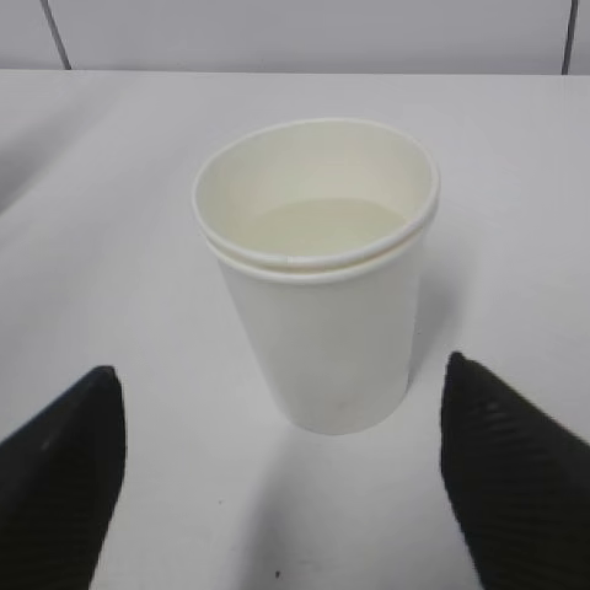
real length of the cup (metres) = 0.106
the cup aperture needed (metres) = 0.062
